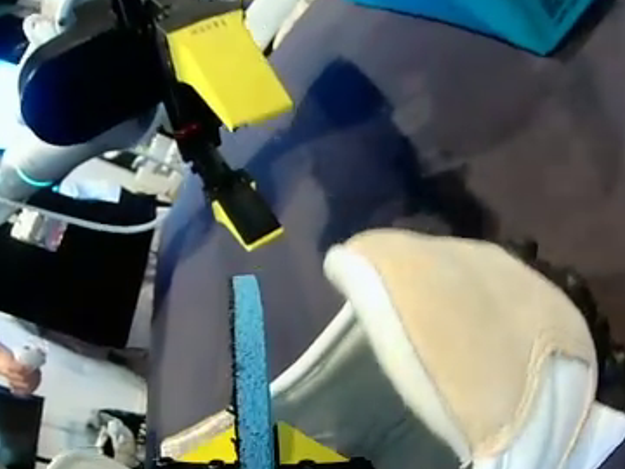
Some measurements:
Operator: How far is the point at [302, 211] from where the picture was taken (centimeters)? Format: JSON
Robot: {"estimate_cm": 33.9}
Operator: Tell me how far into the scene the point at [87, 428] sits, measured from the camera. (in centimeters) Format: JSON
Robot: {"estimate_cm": 175.7}
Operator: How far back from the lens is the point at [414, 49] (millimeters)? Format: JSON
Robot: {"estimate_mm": 294}
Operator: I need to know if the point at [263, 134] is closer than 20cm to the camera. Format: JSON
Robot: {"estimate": false}
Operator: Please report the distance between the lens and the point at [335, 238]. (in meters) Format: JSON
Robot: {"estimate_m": 0.283}
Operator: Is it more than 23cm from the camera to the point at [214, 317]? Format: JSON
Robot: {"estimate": true}
